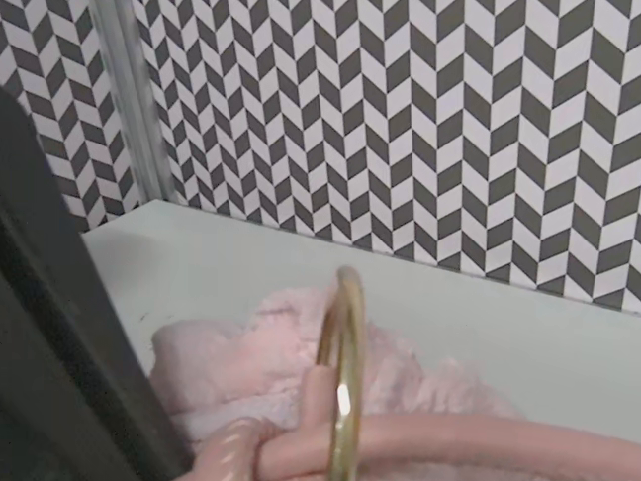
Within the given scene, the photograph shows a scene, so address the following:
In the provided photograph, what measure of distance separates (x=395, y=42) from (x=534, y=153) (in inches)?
5.30

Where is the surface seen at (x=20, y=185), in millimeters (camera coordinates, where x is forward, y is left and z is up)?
(95, 42, 7)

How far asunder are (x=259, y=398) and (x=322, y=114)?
0.507 m

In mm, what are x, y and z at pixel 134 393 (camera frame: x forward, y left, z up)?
(96, 27, -21)

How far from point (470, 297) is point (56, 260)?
47.8cm

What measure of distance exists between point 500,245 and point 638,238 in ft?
0.340

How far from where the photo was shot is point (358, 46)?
1.831ft

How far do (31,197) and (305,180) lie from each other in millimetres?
551

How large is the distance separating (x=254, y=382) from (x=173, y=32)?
0.614 metres

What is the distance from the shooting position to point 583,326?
1.615 feet

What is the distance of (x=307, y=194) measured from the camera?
65.0cm

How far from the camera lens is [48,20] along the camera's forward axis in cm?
67.7

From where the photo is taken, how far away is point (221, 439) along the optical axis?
0.308 ft

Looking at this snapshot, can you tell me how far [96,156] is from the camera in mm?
748

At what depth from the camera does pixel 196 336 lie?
12.0cm

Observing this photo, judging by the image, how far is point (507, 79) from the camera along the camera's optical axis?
1.634 ft

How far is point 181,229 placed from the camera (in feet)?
2.289

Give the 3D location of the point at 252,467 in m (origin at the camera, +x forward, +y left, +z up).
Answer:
(0.092, 0.010, -0.031)
